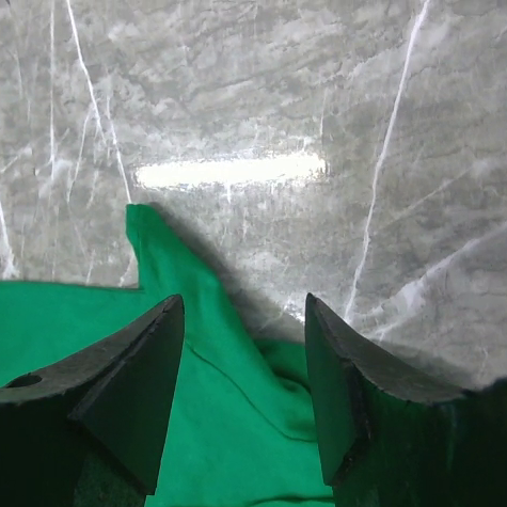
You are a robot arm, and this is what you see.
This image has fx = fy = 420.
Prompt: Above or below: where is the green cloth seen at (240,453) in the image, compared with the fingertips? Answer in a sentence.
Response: The green cloth seen at (240,453) appears below the fingertips in the image.

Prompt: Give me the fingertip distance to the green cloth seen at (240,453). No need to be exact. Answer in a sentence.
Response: The green cloth seen at (240,453) is located 143 mm from the end effector's fingertips.

